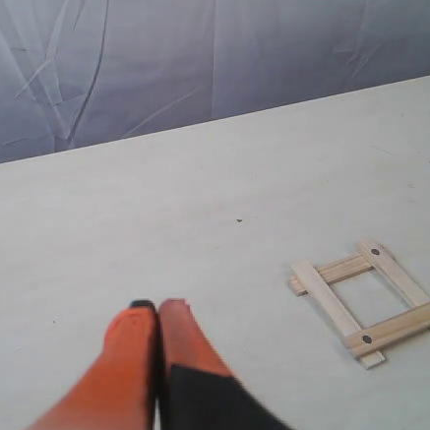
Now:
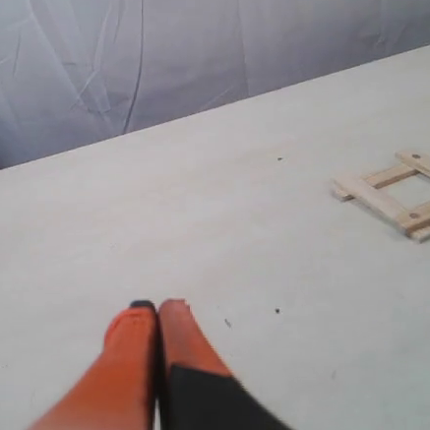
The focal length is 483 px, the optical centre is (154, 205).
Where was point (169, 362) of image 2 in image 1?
on the gripper
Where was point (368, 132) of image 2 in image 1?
[330, 198]
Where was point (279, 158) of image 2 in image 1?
[238, 220]
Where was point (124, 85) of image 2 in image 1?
[80, 78]
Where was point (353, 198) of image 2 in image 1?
[308, 294]
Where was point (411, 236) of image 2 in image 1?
[360, 361]
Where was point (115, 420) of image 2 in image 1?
on the gripper
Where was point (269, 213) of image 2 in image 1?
[222, 299]
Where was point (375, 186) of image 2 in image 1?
[330, 283]
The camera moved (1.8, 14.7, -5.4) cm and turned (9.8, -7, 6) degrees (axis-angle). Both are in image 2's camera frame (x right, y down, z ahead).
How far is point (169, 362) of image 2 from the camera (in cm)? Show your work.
In image 1: it moves with the camera, so can't triangulate
Estimated depth ≈ 8.8 cm
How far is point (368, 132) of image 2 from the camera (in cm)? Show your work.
In image 1: (330, 198)
Lens distortion: small
Corrected for the turn = (330, 198) rotated by (-9.8, 7, -6) degrees = (405, 260)
Disparity in y = 260 − 132 = 128 px
Pixels from centre = 260 − 205 = 55 px
Depth = (focal length × move down − pixels from centre × move ahead) ÷ disparity = (483 × 14.7 − 55 × (-5.4)) ÷ 128 = (7100.1 − (-297)) ÷ 128 = 7397.1 ÷ 128 = 57.8 cm
